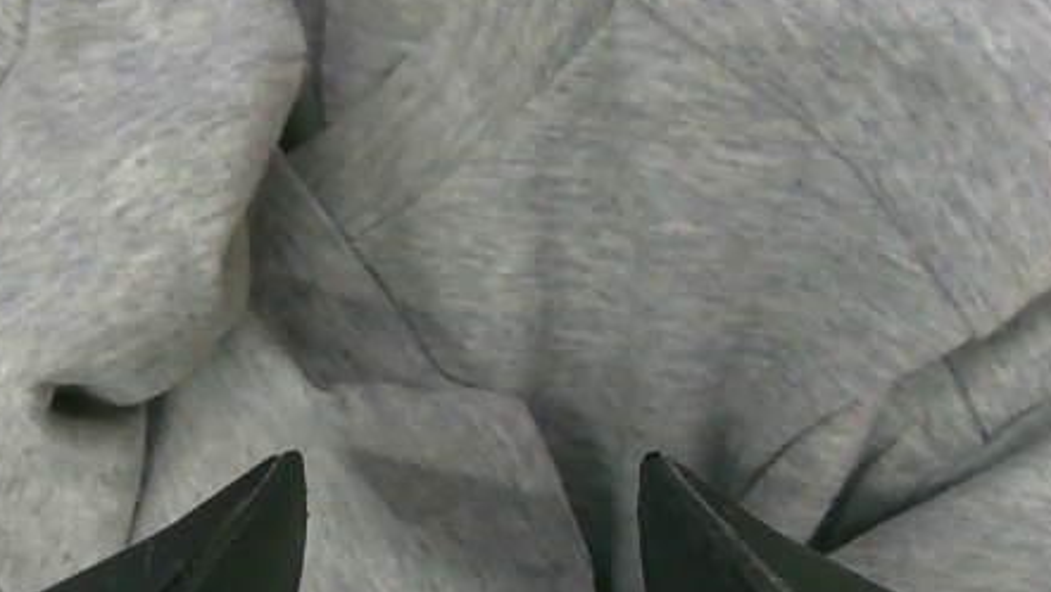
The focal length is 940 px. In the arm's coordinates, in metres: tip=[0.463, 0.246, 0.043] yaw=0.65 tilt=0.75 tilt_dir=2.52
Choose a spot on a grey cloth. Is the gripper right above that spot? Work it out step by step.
Grey cloth: at (471, 141)
Going straight down, the gripper lands at: (484, 461)
Gap right in the picture ~ -0.004 m
Gap up in the picture ~ 0.053 m
Picture right, in the arm's axes = (cos(yaw), sin(yaw)) = (cos(0.65), sin(0.65)) = (0.796, 0.605)
Picture up, in the arm's axes = (-sin(yaw), cos(yaw)) = (-0.605, 0.796)
Move = gap right * picture right + gap up * picture up = -0.004 * (0.796, 0.605) + 0.053 * (-0.605, 0.796) = (-0.035, 0.040) m
Goal = tip + move = (0.463, 0.246) + (-0.035, 0.040) = (0.428, 0.286) m
Length of the move = sqrt((-0.035)**2 + 0.040**2) = 0.053 m
Lined up (within 0.02 m)? 0.053 >= 0.02, so no
